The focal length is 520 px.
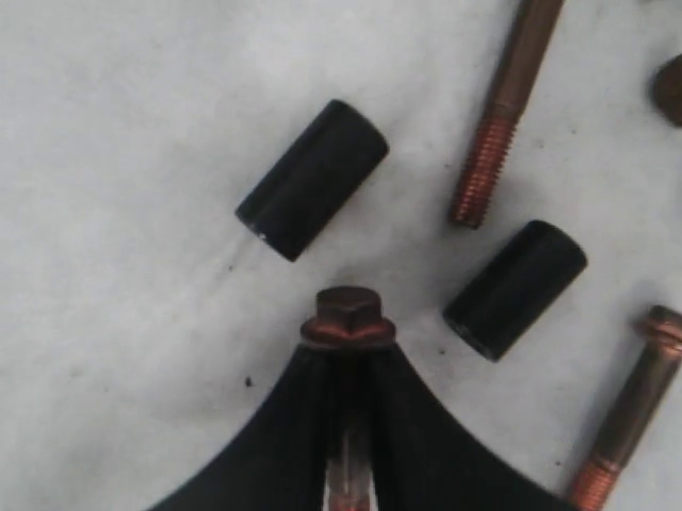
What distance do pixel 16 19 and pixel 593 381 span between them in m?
0.169

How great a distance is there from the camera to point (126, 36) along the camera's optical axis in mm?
113

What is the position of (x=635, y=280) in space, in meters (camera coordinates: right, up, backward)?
(0.083, -0.014, -0.150)

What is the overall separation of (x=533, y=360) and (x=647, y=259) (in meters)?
0.043

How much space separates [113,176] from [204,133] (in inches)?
0.85

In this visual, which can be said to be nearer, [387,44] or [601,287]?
[387,44]

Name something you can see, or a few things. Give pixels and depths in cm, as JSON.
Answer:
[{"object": "cloth", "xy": [127, 213], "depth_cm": 11.8}, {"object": "bolt", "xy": [346, 318], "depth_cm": 10.9}]

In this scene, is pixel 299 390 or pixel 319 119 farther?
pixel 319 119

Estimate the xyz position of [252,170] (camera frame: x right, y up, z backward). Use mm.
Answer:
(-21, 14, -123)

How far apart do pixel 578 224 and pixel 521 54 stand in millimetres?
49

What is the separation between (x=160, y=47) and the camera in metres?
0.114

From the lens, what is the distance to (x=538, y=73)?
135 millimetres

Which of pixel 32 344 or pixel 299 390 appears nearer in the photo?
pixel 299 390

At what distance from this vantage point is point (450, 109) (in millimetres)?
131

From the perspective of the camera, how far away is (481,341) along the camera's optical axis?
127mm

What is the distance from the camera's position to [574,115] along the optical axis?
0.139 m

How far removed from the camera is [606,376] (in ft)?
0.501

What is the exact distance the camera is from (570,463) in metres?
0.154
